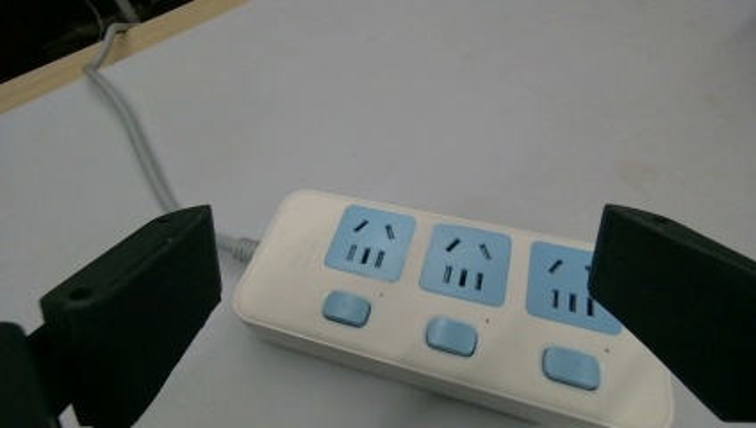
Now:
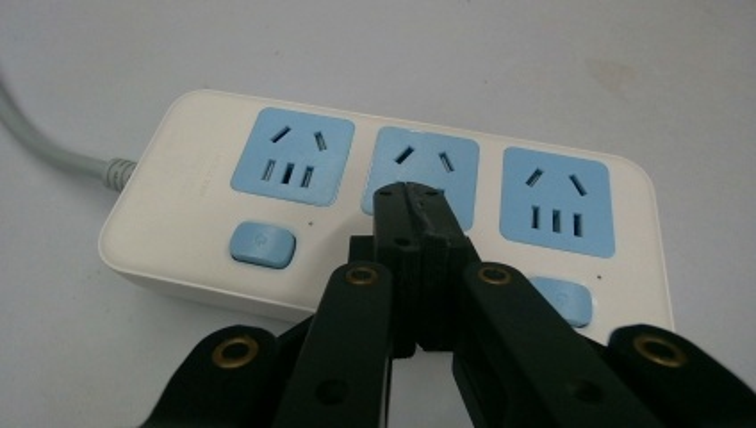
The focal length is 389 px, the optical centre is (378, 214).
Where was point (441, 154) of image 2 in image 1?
[481, 245]
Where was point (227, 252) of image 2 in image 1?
[321, 312]
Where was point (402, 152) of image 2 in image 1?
[451, 242]
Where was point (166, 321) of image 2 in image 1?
[268, 362]
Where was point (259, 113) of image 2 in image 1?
[345, 209]
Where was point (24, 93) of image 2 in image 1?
[176, 184]
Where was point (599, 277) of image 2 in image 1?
[607, 350]
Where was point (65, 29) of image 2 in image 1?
[205, 136]
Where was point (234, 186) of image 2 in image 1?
[327, 264]
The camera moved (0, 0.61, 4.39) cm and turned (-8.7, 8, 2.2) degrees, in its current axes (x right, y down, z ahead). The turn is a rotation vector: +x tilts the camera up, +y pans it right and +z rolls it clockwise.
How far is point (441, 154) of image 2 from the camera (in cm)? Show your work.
In image 1: (481, 245)
Lens distortion: small
Corrected for the turn = (481, 245) rotated by (8.7, -8, -2.2) degrees = (424, 183)
Disparity in y = 183 − 154 = 29 px
Pixels from centre = 183 − 214 = -31 px
Depth = (focal length × move down − pixels from centre × move ahead) / disparity = (389 × 0.61 − (-31) × 4.39) / 29 = (237.29 − (-136.09)) / 29 = 373.38 / 29 = 12.9 cm
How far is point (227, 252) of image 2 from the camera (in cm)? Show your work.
In image 1: (321, 312)
Lens distortion: small
Corrected for the turn = (321, 312) rotated by (8.7, -8, -2.2) degrees = (269, 256)
Disparity in x = 269 − 227 = 42 px
Pixels from centre = 269 − 378 = -109 px
Depth = (focal length × move right − pixels from centre × move ahead) / disparity = (389 × 0 − (-109) × 4.39) / 42 = (0 − (-478.51)) / 42 = 478.51 / 42 = 11.4 cm
